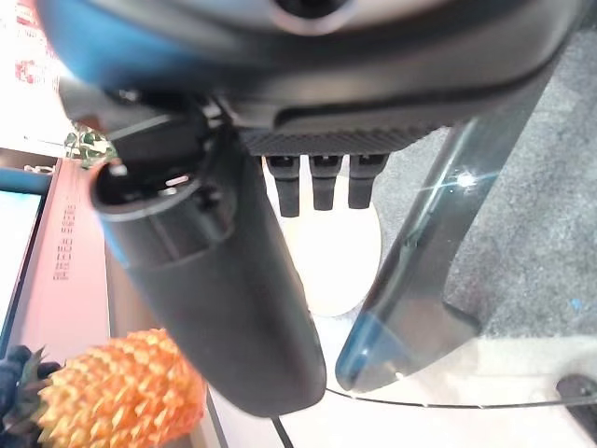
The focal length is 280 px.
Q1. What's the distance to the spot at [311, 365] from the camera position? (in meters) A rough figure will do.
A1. 0.08 m

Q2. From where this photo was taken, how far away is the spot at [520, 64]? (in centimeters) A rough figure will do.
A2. 5 cm

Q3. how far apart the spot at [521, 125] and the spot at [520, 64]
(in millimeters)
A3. 271 mm

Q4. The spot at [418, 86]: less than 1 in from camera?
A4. nope

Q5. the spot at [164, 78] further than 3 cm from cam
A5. yep

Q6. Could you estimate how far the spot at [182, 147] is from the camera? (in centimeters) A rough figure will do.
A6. 5 cm

